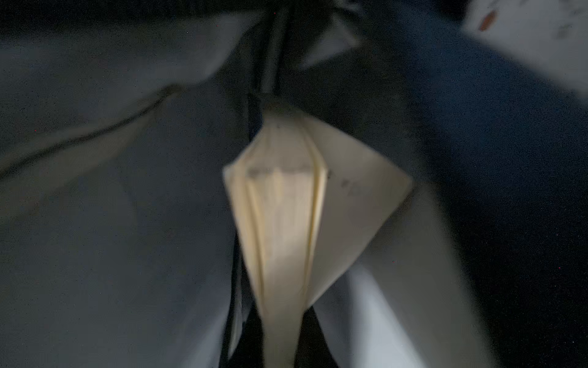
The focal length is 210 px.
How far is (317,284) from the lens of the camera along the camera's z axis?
0.083 m

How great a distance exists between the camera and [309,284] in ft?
0.262

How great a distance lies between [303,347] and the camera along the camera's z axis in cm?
6.5

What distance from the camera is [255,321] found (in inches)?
2.81

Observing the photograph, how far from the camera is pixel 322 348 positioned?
0.202ft

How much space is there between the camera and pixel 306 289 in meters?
0.071

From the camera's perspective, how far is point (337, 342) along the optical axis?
0.453 feet
